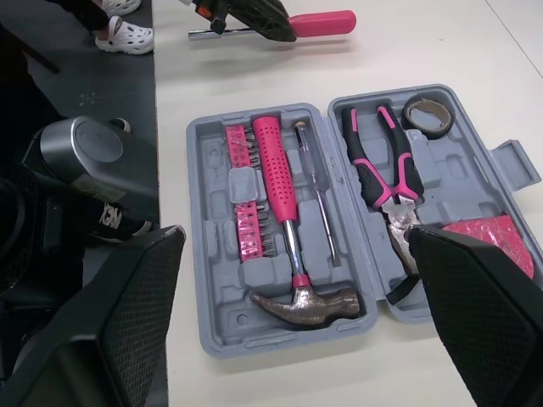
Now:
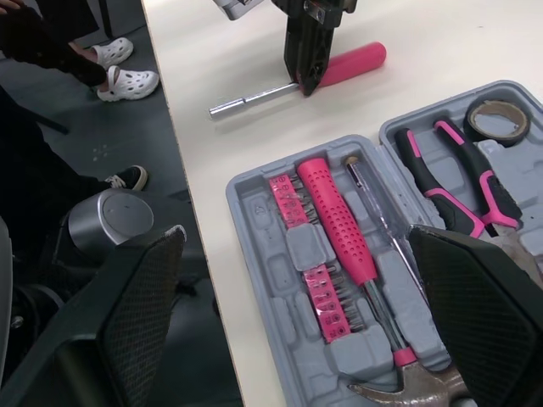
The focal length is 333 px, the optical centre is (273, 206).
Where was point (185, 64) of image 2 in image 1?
[178, 17]
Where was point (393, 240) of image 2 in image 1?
[317, 193]
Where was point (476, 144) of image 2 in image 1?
[405, 131]
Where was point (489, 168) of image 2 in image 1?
[409, 151]
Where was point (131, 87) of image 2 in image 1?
[130, 41]
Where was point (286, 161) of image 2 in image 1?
[244, 114]
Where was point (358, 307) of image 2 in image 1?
[275, 240]
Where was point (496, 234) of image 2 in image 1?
[399, 202]
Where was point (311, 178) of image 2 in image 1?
[262, 132]
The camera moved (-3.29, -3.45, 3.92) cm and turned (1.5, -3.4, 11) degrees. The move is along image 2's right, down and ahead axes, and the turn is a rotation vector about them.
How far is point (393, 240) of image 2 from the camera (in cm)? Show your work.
In image 1: (317, 193)
Lens distortion: small
Without the rotation = (317, 193) rotated by (-1.5, 3.4, -11) degrees = (335, 191)
Disparity in x = 335 − 393 = -58 px
Pixels from centre = 335 − 273 = 62 px
Depth = (focal length × move right − pixels from centre × move ahead) / disparity = (333 × (-3.29) − 62 × 3.92) / (-58) = (-1095.57 − 243.04) / (-58) = -1338.61 / (-58) = 23.1 cm
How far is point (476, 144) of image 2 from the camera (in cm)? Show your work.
In image 1: (405, 131)
Lens distortion: small
Without the rotation = (405, 131) rotated by (-1.5, 3.4, -11) degrees = (411, 112)
Disparity in x = 411 − 476 = -65 px
Pixels from centre = 411 − 273 = 138 px
Depth = (focal length × move right − pixels from centre × move ahead) / disparity = (333 × (-3.29) − 138 × 3.92) / (-65) = (-1095.57 − 540.96) / (-65) = -1636.53 / (-65) = 25.2 cm
